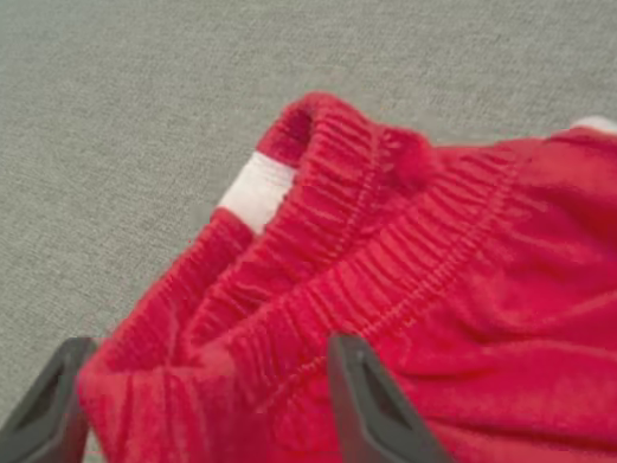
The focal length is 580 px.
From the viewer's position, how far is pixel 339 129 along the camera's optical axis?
0.444 ft

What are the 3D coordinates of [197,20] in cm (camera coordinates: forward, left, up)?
(27.7, 5.2, 9.6)

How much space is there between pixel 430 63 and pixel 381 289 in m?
0.116

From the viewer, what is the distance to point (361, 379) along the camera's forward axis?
0.094m

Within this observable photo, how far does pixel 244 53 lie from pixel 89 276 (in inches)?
4.56

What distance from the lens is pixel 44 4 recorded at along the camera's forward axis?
1.139ft

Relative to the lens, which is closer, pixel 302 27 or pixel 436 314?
pixel 436 314

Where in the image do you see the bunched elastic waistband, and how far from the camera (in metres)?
[262,321], 0.119 metres

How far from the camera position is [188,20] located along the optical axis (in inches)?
11.01

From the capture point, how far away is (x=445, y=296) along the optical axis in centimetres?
12.6

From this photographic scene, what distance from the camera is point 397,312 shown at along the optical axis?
0.407 feet

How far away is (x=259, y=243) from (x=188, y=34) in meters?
0.175

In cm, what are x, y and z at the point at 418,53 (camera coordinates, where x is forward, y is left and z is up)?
(22.1, -3.6, 6.0)

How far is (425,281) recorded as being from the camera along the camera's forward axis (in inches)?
4.95

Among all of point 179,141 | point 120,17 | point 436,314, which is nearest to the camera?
point 436,314

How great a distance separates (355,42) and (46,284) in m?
0.143

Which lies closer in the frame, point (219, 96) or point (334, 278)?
point (334, 278)

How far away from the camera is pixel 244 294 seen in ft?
0.405
